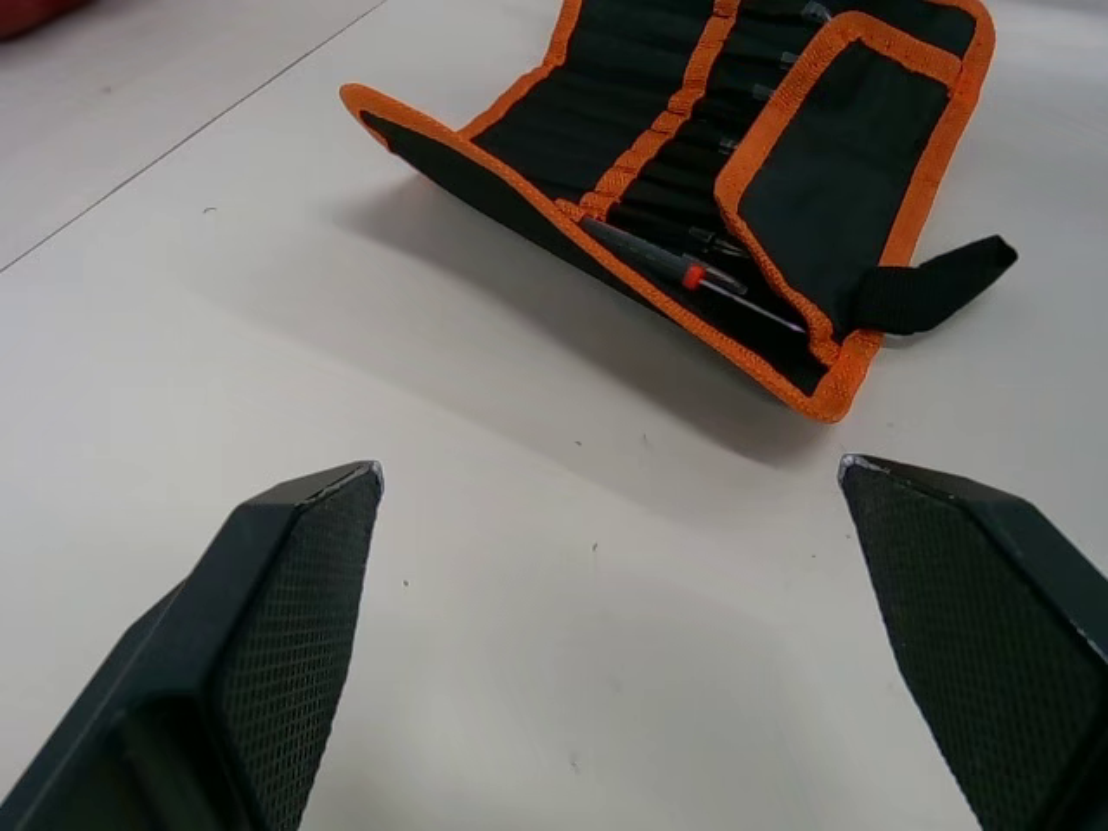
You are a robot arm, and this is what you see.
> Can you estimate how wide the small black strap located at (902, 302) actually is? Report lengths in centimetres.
1.8 cm
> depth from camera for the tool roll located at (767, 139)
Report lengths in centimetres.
23.1 cm
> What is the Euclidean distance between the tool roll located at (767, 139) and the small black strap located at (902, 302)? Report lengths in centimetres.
7.4 cm
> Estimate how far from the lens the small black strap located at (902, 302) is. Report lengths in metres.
0.201 m
